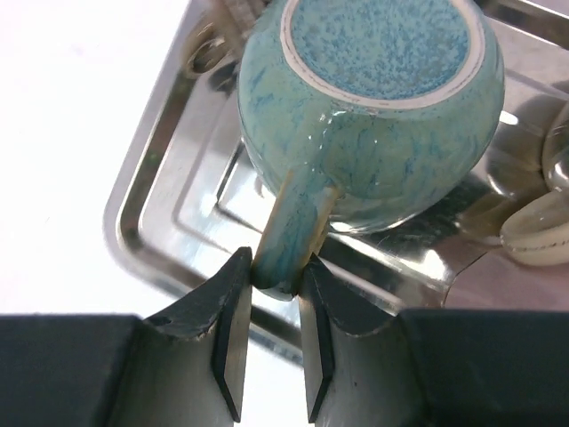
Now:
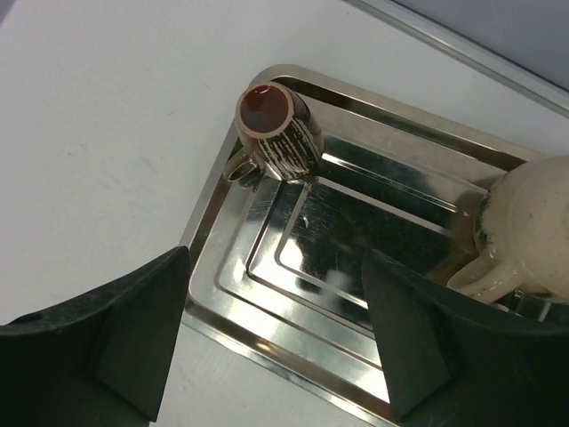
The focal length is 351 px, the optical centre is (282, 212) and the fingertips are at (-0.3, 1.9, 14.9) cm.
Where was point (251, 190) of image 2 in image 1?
[222, 97]
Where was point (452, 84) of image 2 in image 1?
out of view
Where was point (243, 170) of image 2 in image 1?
[210, 60]
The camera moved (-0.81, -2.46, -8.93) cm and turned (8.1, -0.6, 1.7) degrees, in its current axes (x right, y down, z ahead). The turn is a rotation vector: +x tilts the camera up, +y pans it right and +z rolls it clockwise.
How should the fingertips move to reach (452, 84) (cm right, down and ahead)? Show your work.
Same point in image 1: out of view, so can't triangulate
Depth ≈ 30.7 cm
Right of the camera ≈ 15.0 cm
Down from the camera ≈ -11.3 cm
Offset = (right, down, depth) − fingertips = (15.0, -11.3, 30.7) − (-0.3, 1.9, 14.9) = (15.3, -13.2, 15.8) cm
Would the fingertips close on that exact spot? no
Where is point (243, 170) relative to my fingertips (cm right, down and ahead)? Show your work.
Same point in image 1: (210, 60)
Lens distortion: small
Corrected for the turn = (210, 60) rotated by (-8.1, 0.6, -1.7) degrees = (214, 118)
Parallax in y = 118 − 170 = -52 px
Pixels from centre = 118 − 212 = -94 px
Depth = (focal length × move down − pixels from centre × move ahead) ÷ parallax = (351 × (-2.46) − (-94) × (-8.93)) ÷ (-52) = (-863.46 − 839.42) ÷ (-52) = -1702.88 ÷ (-52) = 32.7 cm
Right of the camera = (x − centre x) × depth ÷ focal length = (243 − 282) × 32.7 ÷ 351 = -3.6 cm
Down from the camera = (y − centre y) × depth ÷ focal length = (170 − 212) × 32.7 ÷ 351 = -3.9 cm
Offset = (right, down, depth) − fingertips = (-3.6, -3.9, 32.7) − (-0.3, 1.9, 14.9) = (-3.3, -5.8, 17.8) cm
Would the fingertips close on that exact spot? no
